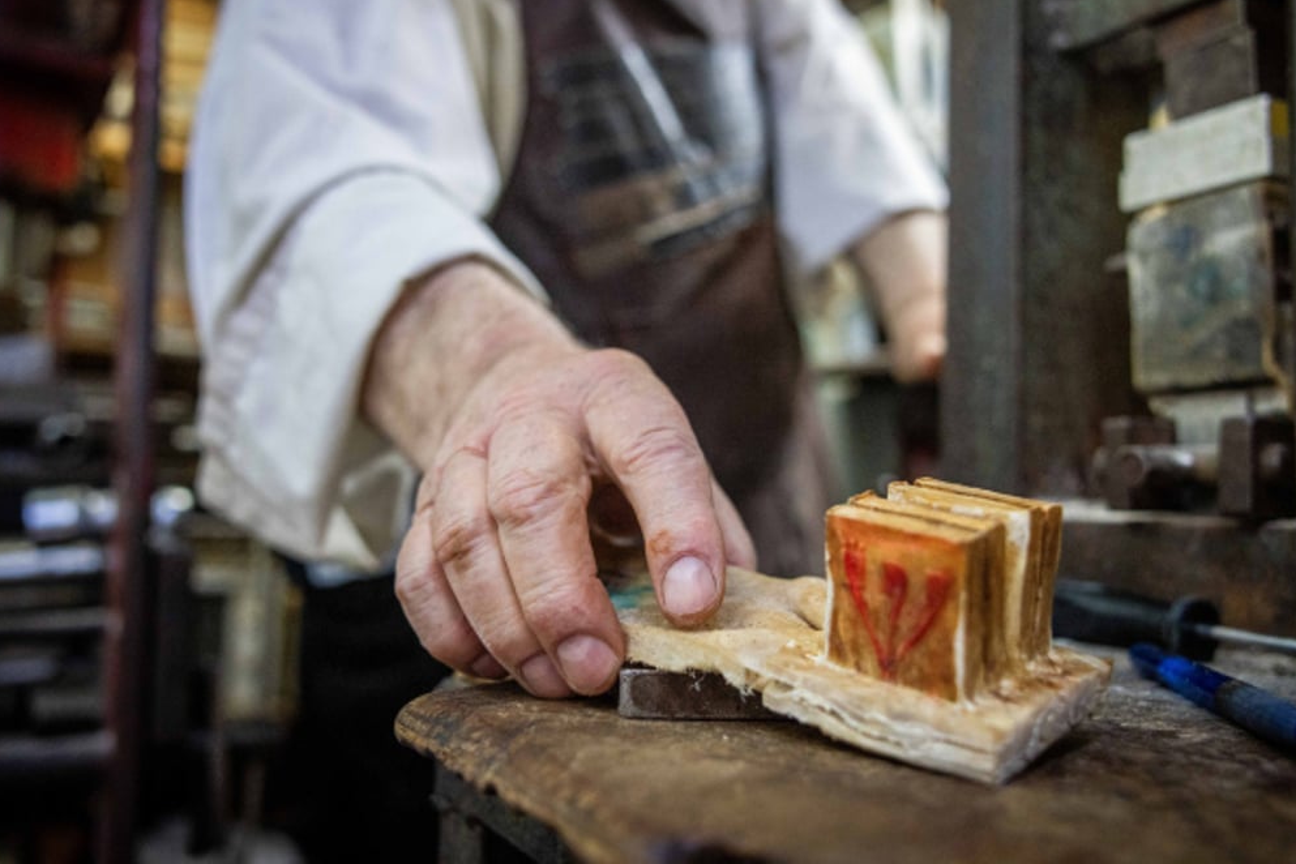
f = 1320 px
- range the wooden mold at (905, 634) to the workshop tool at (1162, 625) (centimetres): 23
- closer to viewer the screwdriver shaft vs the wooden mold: wooden mold
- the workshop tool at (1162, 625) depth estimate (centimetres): 65
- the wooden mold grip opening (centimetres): 10
